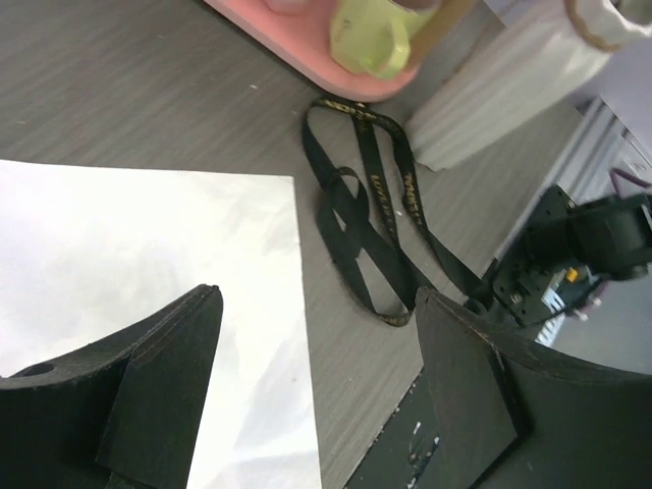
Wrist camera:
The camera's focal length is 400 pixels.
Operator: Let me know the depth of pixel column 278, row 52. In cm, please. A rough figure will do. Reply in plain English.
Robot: The estimated depth of pixel column 278, row 52 from the camera is 42 centimetres.
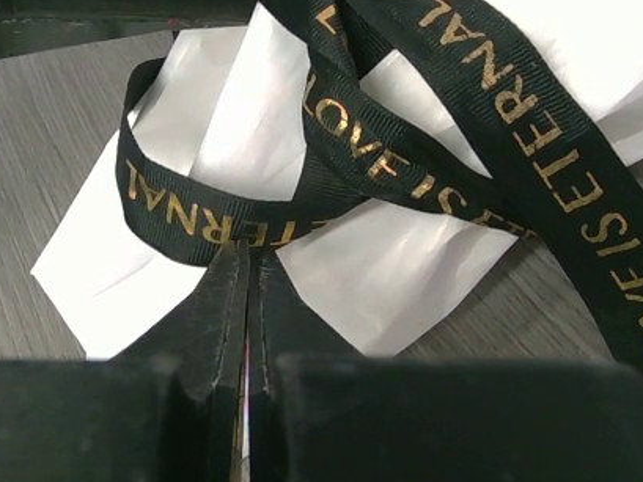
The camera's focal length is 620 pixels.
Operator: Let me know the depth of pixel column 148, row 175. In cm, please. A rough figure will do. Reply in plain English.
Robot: The estimated depth of pixel column 148, row 175 from the camera is 16 centimetres.
